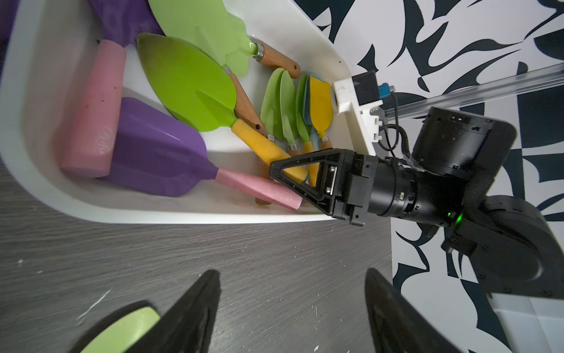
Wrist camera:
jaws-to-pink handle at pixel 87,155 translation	left: 13.5 cm, then up: 3.7 cm, then forward: 6.0 cm
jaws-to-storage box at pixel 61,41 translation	left: 17.3 cm, then up: 10.2 cm, then forward: 11.3 cm
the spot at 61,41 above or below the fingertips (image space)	above
